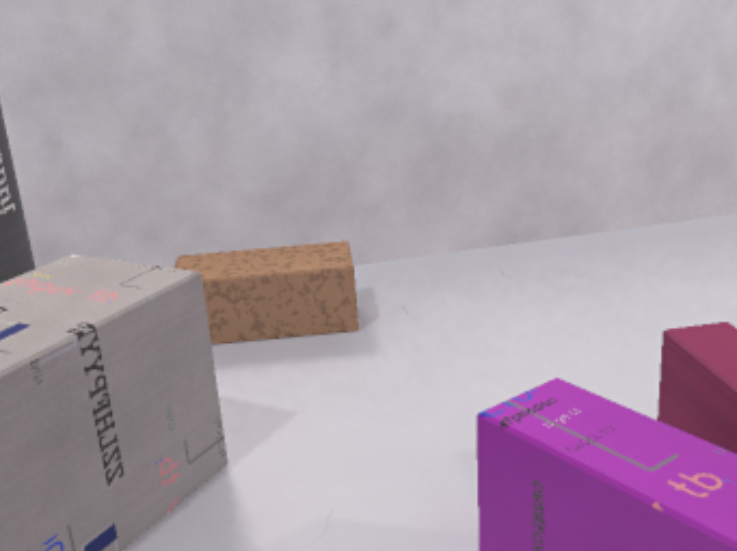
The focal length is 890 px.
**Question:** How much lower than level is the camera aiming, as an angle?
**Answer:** 20 degrees.

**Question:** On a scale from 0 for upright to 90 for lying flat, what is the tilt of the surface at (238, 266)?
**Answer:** 89 degrees.

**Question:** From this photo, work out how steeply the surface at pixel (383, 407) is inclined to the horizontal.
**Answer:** 0 degrees.

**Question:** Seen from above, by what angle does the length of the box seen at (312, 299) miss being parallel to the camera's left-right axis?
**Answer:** 5 degrees.

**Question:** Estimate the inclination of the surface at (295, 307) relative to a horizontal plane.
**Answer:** 90 degrees.

